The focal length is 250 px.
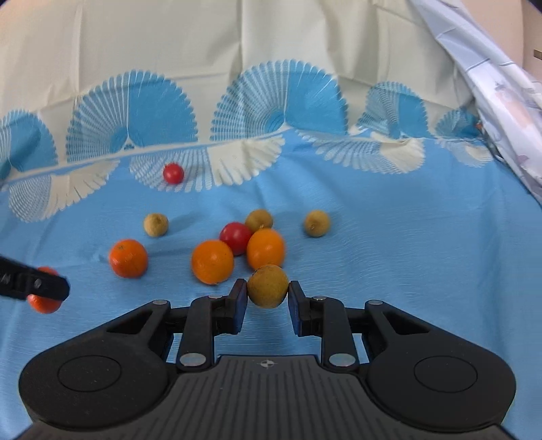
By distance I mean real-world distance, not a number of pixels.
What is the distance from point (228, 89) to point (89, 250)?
34.4 cm

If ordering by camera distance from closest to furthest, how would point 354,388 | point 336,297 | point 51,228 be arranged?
point 354,388 < point 336,297 < point 51,228

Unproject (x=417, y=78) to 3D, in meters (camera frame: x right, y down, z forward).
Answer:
(0.365, -0.367, 0.464)

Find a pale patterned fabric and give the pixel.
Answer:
[501,95]

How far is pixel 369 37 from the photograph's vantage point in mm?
396

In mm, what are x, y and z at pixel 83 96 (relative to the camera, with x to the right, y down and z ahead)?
(-337, -239, 325)

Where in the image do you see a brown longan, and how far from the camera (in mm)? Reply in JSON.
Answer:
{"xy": [259, 219], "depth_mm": 241}

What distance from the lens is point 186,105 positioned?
1.297 ft

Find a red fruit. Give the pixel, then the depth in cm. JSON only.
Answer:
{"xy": [235, 237], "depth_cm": 22.0}

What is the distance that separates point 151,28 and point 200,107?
0.623 feet

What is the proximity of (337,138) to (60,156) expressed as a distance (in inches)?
20.90

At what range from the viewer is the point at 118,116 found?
14.44 inches

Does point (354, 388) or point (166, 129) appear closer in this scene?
point (354, 388)

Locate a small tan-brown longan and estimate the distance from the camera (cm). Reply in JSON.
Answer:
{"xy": [268, 286], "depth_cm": 12.5}

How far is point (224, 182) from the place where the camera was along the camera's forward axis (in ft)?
1.061

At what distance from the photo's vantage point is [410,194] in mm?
310

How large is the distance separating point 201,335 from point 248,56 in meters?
0.462

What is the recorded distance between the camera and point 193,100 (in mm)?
394

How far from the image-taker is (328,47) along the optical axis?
1.245ft

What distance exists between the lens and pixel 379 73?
1.455 feet

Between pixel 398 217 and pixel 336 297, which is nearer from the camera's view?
pixel 336 297
